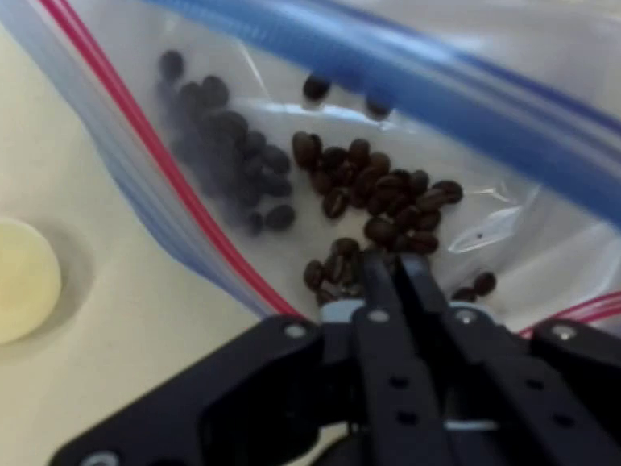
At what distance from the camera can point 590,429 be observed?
0.089 m

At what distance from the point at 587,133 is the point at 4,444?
229 mm

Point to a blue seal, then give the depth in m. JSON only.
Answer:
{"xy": [275, 22], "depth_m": 0.195}

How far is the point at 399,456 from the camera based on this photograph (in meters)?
0.079

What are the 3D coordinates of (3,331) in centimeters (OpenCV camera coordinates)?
(-9.2, 2.9, 17.2)

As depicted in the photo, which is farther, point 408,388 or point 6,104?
point 6,104

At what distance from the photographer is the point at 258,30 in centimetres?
19.5

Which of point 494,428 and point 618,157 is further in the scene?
point 618,157

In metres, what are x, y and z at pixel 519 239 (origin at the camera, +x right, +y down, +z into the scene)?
(0.077, 0.003, 0.223)

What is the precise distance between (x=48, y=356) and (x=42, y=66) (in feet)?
0.302

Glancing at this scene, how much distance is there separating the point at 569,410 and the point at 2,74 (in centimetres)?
17.9

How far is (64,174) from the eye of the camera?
185mm

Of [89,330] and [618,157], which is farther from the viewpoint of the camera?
[618,157]

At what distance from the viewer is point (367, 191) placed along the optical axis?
8.03 inches

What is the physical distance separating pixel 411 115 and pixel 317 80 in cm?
3.6

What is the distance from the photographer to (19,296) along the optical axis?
17.3cm

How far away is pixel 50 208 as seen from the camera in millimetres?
184

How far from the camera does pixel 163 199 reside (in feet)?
0.622
